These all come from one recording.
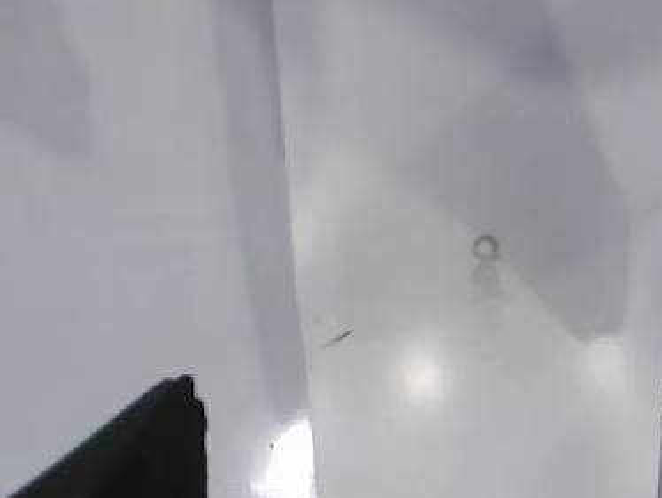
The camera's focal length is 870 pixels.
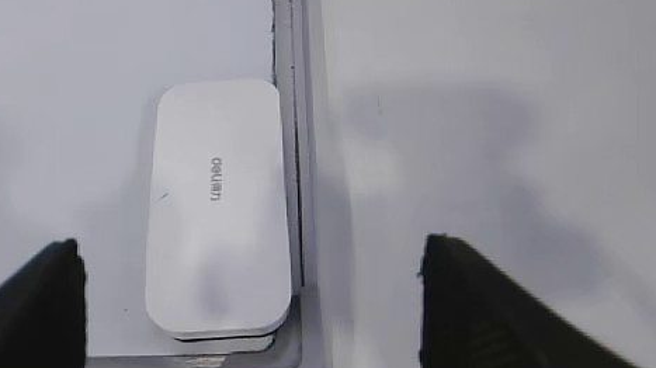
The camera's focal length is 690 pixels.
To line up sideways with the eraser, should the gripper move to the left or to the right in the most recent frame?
Left.

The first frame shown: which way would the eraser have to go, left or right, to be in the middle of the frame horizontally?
Left.

